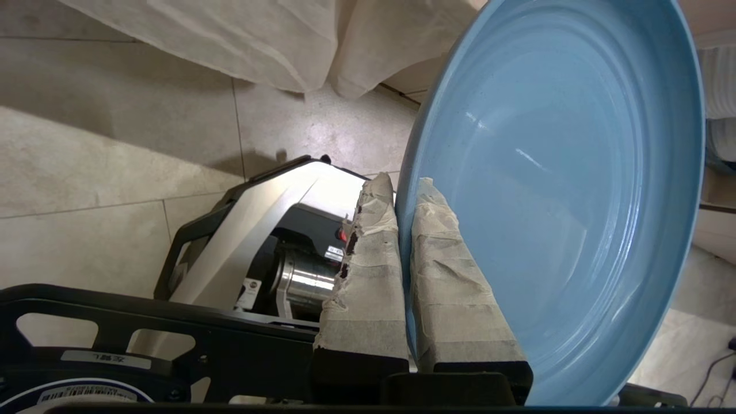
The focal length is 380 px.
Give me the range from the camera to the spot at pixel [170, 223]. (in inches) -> The depth is 32.6 inches.
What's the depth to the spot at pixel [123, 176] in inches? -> Roughly 30.4 inches from the viewpoint.
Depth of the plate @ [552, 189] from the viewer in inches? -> Its depth is about 7.1 inches.
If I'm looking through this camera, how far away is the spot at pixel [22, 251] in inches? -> 28.4 inches or so.
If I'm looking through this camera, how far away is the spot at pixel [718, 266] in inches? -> Estimated at 75.9 inches.
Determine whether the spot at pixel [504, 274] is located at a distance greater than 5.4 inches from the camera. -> yes
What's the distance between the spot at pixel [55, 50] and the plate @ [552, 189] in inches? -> Roughly 34.8 inches.
